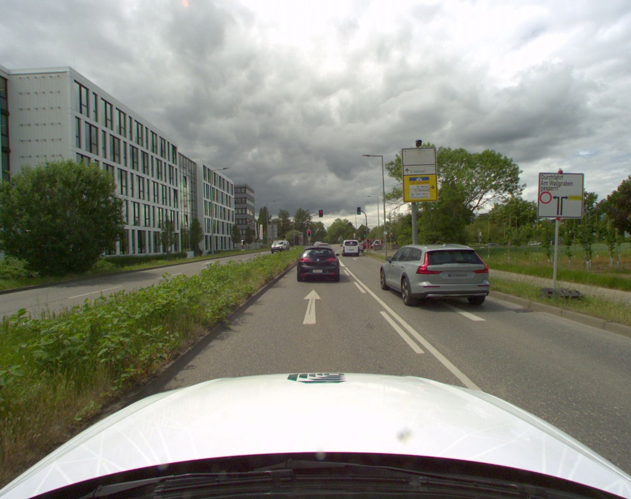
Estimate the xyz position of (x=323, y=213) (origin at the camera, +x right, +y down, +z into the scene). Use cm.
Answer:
(129, -579, 5566)

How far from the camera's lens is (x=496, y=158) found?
36381 mm

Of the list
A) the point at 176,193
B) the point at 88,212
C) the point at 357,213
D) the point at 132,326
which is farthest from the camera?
the point at 176,193

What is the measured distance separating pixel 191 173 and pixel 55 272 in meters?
55.7

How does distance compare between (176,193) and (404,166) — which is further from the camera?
(176,193)

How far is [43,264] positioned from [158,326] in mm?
17622

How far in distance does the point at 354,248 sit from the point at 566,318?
3220 centimetres

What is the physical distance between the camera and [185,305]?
5.80m

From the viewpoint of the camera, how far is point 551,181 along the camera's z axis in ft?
25.6

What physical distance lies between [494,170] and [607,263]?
42.4ft

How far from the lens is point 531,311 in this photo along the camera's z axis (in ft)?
24.6

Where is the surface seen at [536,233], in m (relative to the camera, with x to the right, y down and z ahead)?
(17.22, -1.27, 27.29)

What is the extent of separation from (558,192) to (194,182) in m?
69.0

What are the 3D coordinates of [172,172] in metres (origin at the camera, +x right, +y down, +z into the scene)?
(-23.07, -12.15, 55.35)

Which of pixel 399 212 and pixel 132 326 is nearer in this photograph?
pixel 132 326

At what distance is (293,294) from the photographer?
34.8ft

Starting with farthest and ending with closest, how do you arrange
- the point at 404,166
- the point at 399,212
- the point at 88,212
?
the point at 399,212 → the point at 404,166 → the point at 88,212

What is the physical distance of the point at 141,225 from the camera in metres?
45.0

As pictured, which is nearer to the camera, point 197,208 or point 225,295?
point 225,295

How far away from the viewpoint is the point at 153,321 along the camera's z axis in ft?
16.4

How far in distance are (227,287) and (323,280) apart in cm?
629

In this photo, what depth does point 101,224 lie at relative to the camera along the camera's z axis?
713 inches

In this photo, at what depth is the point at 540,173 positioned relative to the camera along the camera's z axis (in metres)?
7.46
